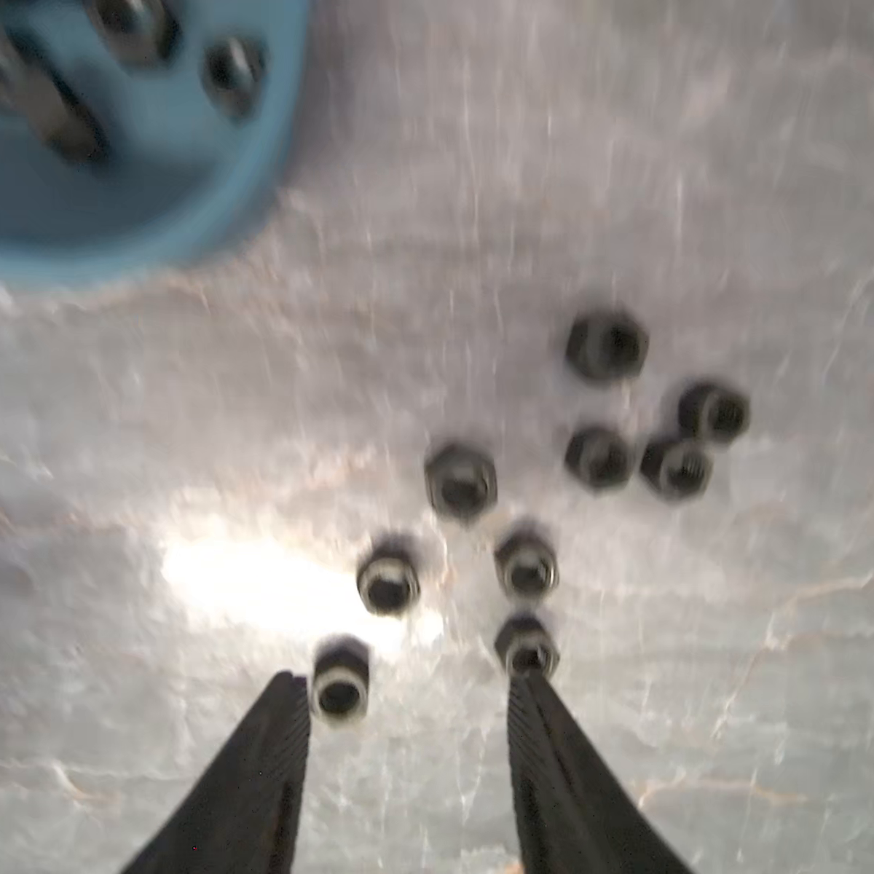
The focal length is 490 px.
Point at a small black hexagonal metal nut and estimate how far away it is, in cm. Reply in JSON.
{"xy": [524, 644], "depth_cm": 18.7}
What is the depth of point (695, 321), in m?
0.183
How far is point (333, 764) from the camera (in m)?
0.192
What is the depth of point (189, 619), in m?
0.178
